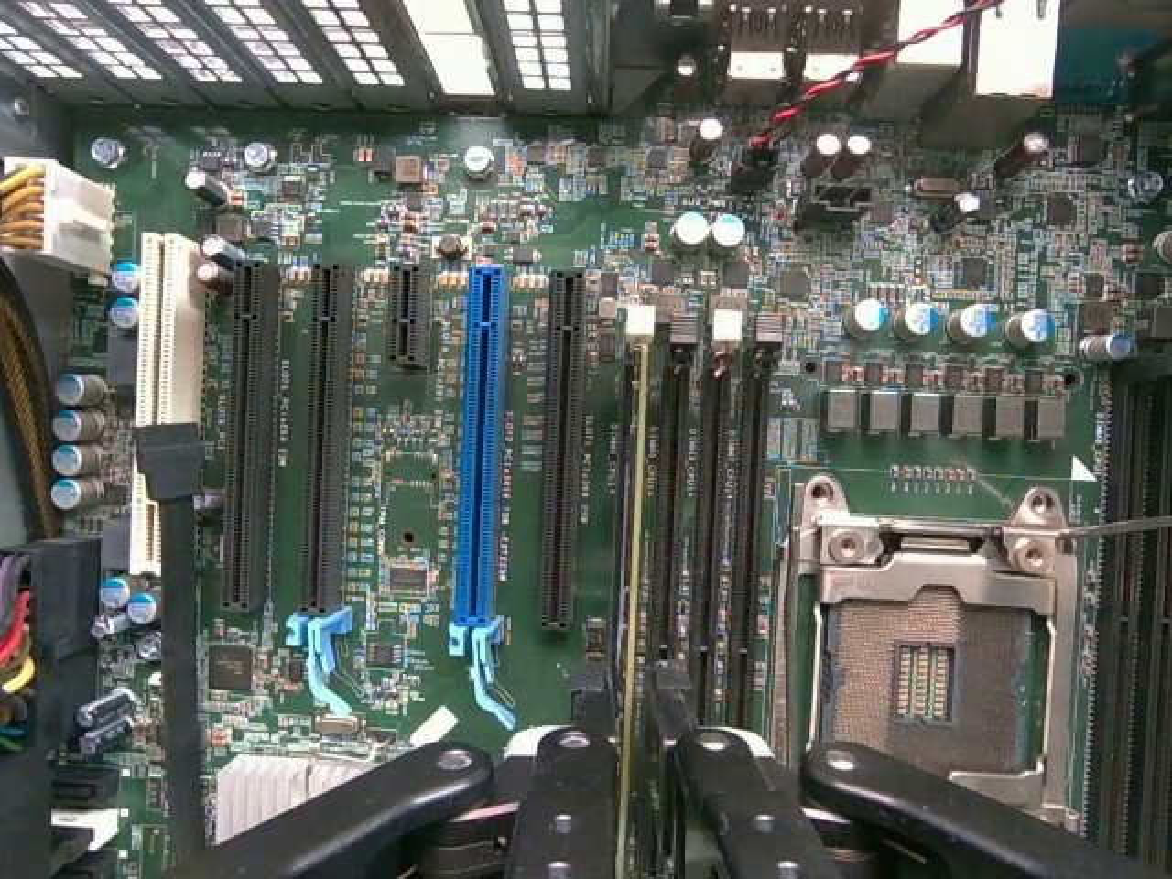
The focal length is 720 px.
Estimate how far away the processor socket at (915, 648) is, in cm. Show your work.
True span ≈ 7.6 cm
Edge pixels: (779, 641), (1074, 658)
Span in the image = √((1074 − 779)² + (658 − 641)²) = 295 px
Distance from the camera = focal length × true span ÷ span in the image = 720 × 7.6 ÷ 295 = 18.5 cm
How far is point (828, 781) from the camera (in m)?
0.094
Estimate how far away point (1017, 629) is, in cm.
18.2
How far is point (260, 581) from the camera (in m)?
0.188
